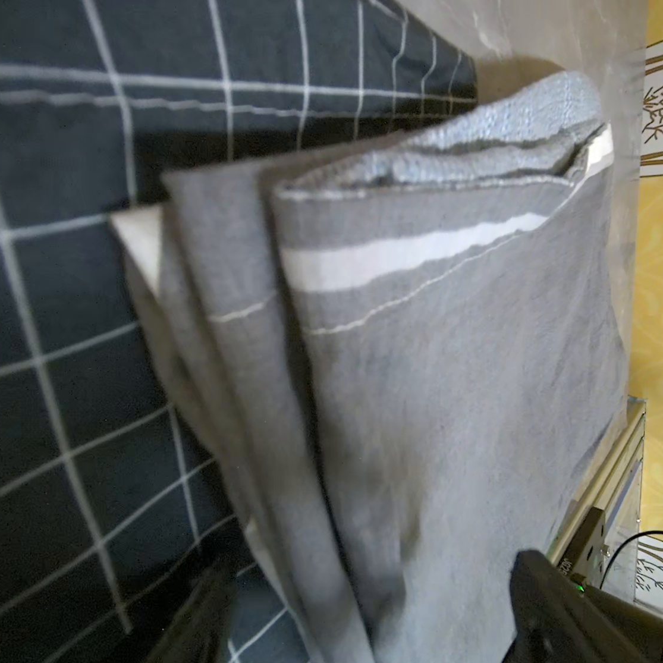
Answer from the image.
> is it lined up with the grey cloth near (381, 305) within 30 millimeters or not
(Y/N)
N
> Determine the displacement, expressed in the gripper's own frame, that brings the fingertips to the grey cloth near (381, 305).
right by 3 millimeters; up by 58 millimeters; forward by 14 millimeters
